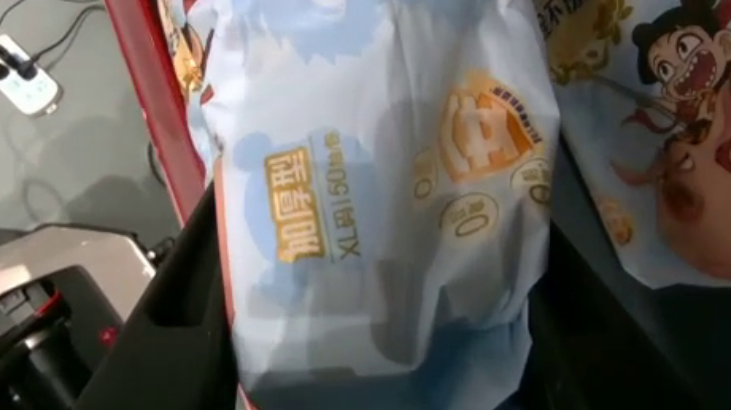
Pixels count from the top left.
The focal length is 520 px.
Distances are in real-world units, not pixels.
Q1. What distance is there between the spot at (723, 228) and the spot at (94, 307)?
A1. 89.2 centimetres.

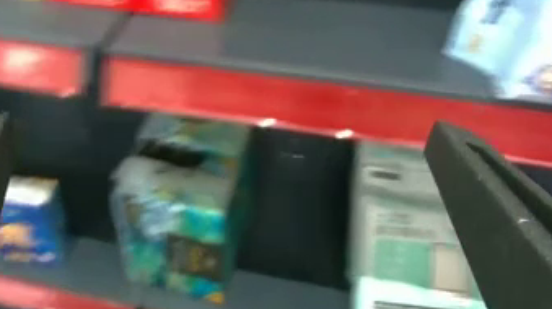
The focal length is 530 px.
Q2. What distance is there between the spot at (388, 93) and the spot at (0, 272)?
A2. 55.6 centimetres.

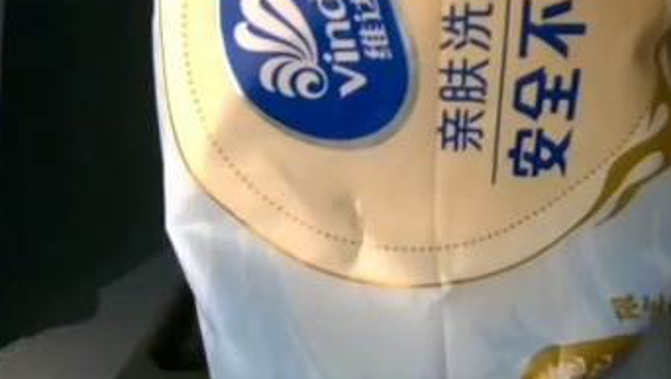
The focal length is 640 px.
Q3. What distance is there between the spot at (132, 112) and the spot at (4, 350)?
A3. 6.7 centimetres.

